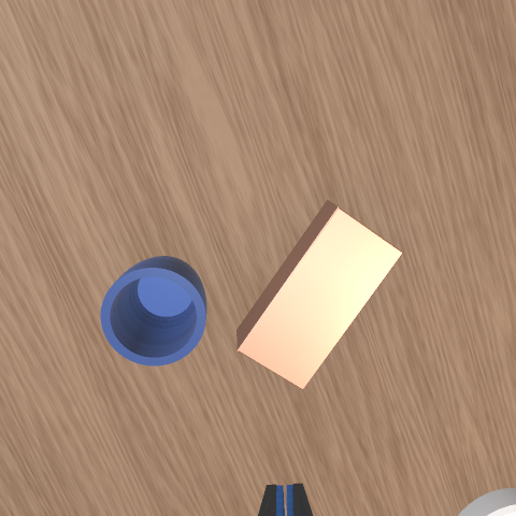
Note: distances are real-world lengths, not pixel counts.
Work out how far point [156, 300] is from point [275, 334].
7.8 cm

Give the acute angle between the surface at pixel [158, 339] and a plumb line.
5 degrees

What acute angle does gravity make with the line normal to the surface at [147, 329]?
83 degrees

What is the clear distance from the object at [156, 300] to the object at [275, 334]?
2.4 cm

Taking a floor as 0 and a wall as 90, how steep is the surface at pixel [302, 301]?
0 degrees

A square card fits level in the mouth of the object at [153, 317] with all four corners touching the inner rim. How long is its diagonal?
4.3 cm

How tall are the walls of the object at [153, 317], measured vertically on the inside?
5.1 cm

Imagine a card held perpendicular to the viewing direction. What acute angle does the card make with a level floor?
13 degrees

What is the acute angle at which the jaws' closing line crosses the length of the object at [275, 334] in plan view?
53 degrees

